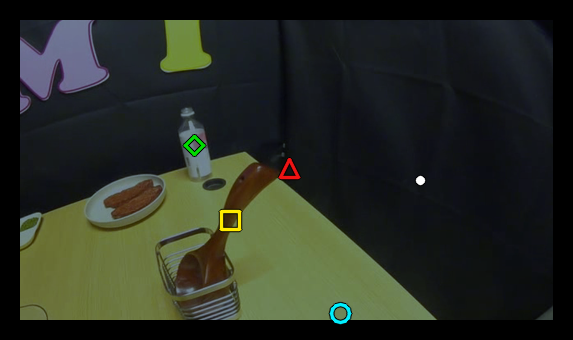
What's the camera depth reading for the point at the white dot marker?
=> 72.8 centimetres
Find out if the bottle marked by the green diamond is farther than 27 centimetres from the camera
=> Yes
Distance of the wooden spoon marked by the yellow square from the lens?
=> 24.7 centimetres
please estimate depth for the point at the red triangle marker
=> 108.9 centimetres
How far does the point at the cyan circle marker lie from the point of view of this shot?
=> 28.4 centimetres
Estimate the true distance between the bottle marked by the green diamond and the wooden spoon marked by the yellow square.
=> 39.0 centimetres
